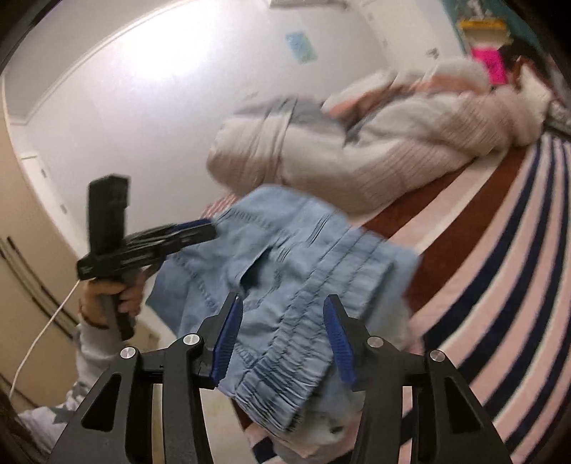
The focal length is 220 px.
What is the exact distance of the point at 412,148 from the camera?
0.386 m

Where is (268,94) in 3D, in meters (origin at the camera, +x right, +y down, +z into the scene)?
(-0.123, -1.514, 1.883)

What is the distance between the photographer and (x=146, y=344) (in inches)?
40.46

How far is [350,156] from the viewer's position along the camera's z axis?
1.471 feet

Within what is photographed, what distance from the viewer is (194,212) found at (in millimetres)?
2081

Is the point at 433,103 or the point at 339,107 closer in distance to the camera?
the point at 433,103

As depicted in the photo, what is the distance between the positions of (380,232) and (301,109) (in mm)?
382

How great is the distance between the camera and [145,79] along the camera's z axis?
133.1 cm

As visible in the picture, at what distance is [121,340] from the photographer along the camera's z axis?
225 mm

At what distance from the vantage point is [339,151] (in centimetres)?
46.1

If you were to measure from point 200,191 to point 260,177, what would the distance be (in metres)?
1.660

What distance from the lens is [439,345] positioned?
0.624 feet

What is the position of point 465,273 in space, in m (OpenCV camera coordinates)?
(0.270, 0.044, 0.234)

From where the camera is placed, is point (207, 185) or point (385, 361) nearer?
point (385, 361)

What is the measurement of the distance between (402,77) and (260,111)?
1.515 feet

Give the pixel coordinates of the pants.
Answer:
(303, 257)

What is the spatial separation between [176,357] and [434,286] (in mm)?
315

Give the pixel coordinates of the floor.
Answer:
[221,410]

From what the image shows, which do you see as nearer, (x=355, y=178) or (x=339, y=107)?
(x=355, y=178)
